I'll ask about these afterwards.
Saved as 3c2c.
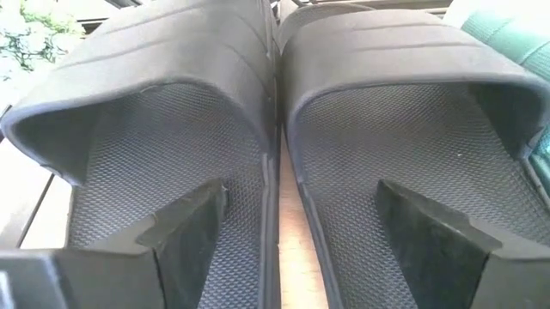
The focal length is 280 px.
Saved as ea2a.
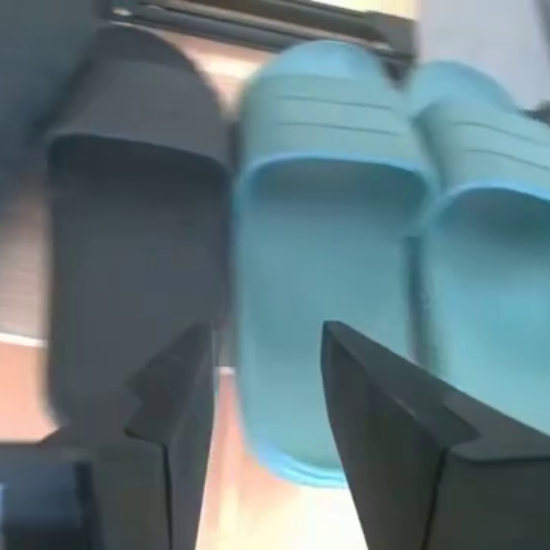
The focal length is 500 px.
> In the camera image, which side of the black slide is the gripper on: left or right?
Right.
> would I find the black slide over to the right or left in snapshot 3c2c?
Right.
